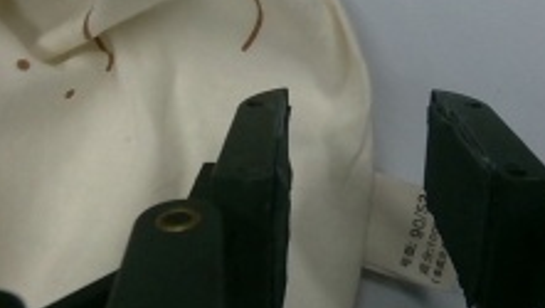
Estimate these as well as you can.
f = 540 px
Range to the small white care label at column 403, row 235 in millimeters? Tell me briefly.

Somewhere near 101 millimeters.

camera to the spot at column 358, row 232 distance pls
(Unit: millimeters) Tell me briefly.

About 99 millimeters from the camera.

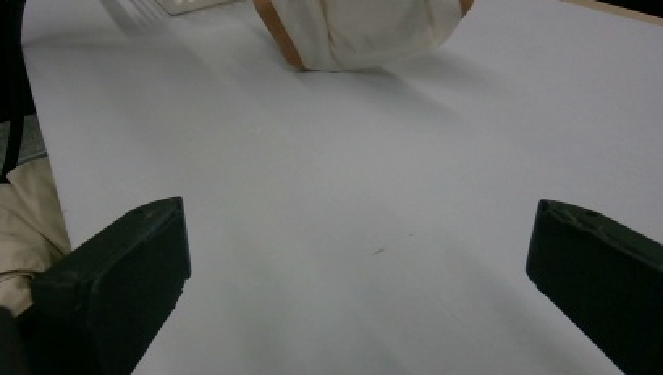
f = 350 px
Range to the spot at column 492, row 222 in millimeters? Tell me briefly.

Somewhere near 182 millimeters.

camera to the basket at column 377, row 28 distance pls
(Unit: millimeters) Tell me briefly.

About 241 millimeters from the camera.

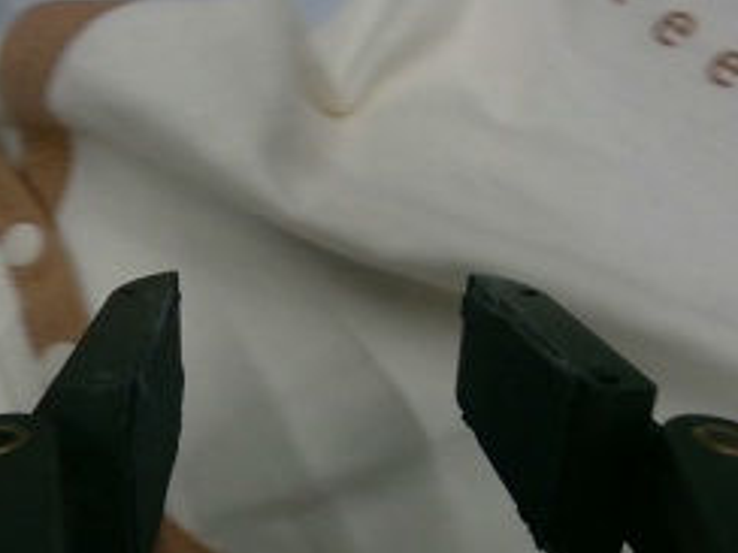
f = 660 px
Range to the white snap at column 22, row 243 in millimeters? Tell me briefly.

Somewhere near 110 millimeters.

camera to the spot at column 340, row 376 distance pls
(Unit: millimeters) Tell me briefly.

About 113 millimeters from the camera.

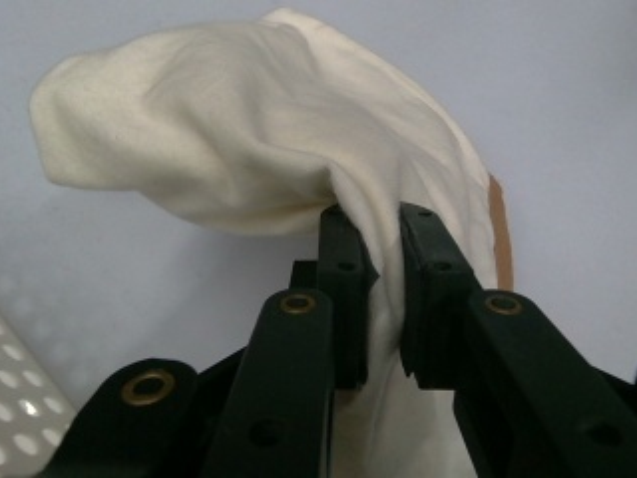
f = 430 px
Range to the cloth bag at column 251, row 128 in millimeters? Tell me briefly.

Somewhere near 102 millimeters.

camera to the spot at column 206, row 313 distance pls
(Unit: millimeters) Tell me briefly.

About 196 millimeters from the camera.

